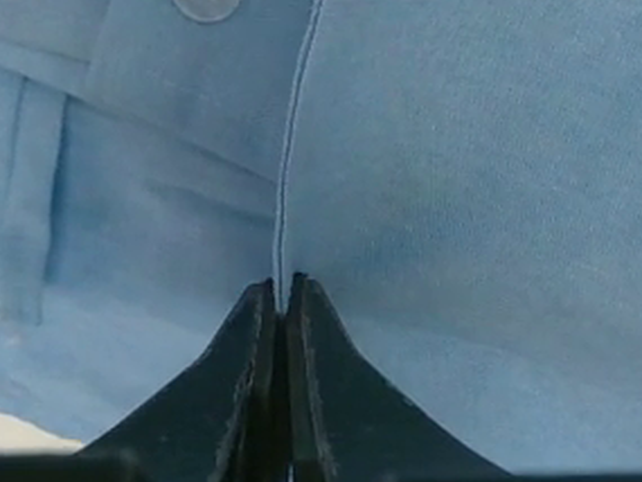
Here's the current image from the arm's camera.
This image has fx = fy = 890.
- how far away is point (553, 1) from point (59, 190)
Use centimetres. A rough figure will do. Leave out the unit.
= 10
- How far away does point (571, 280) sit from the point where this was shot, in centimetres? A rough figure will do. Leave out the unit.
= 15
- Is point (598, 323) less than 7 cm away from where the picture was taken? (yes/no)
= No
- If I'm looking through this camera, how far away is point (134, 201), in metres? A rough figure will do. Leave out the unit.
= 0.17
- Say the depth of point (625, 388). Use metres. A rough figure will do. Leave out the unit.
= 0.16
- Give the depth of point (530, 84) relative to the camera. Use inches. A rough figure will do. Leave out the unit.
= 5
